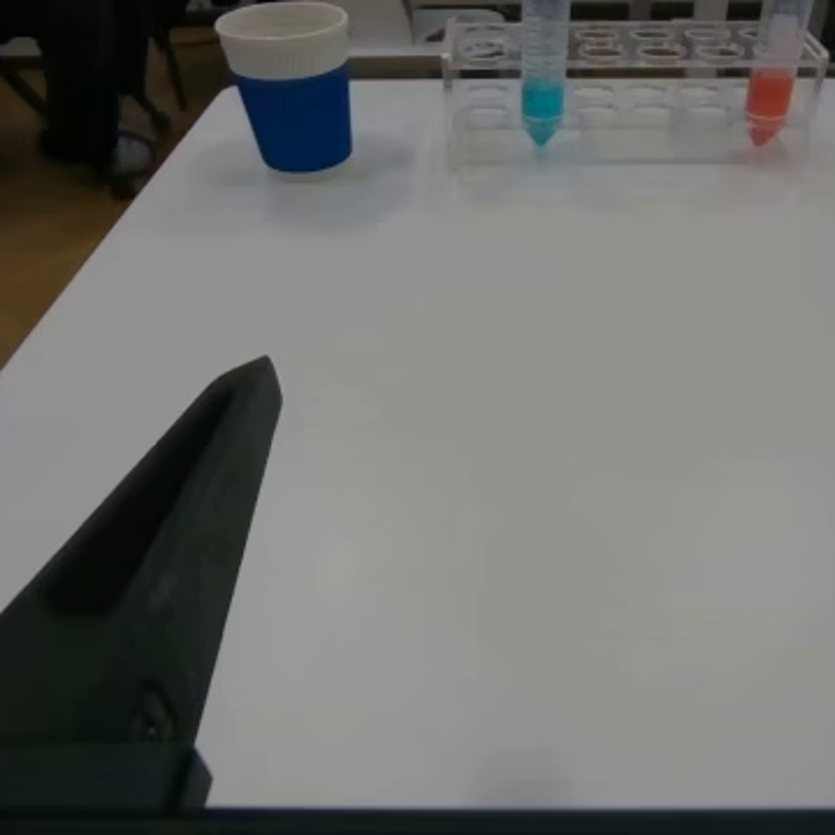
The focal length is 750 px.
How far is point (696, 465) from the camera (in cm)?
30.5
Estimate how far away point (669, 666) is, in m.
0.24
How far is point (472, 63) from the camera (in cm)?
49.3
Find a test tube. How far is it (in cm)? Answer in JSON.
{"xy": [782, 59], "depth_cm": 45.7}
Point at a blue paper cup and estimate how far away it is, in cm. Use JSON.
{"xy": [281, 35], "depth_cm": 45.7}
